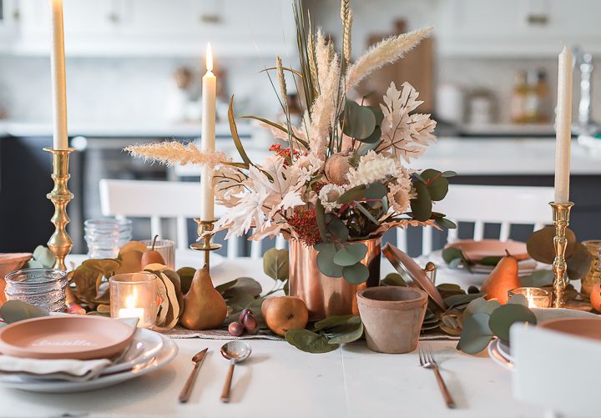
Q1. Edge to edge, how wide is the copper vase at <326, 286>?
A) 28 centimetres B) 133 centimetres C) 13 centimetres D) 61 centimetres
A1. C) 13 centimetres

Q2. Edge to edge, how wide is the clay plant pot at <392, 317>?
A) 4 centimetres B) 9 centimetres C) 6 centimetres D) 3 centimetres
A2. B) 9 centimetres

Q3. How long do you think the cream taper candle at <209, 135> is?
A) 26 centimetres B) 51 centimetres
A3. A) 26 centimetres

Q4. Ranking the copper fork and the terracotta plate at <490, 249> by distance from the camera, which comes out farther?
A) the terracotta plate B) the copper fork
A4. A) the terracotta plate

Q5. how long the terracotta plate at <490, 249> in real life
A) 9 centimetres B) 27 centimetres C) 16 centimetres
A5. C) 16 centimetres

Q6. Need to know the nearer one: the clay plant pot at <392, 317> or the brass candlestick at <60, 206>.
A) the brass candlestick B) the clay plant pot
A6. B) the clay plant pot

Q7. how far away is the cream taper candle at <209, 135> from the camera in this shot
A) 87 centimetres B) 165 centimetres
A7. B) 165 centimetres

Q8. How much distance separates the camera from the copper vase at <326, 286>?
A) 332 centimetres B) 161 centimetres C) 113 centimetres D) 231 centimetres
A8. B) 161 centimetres

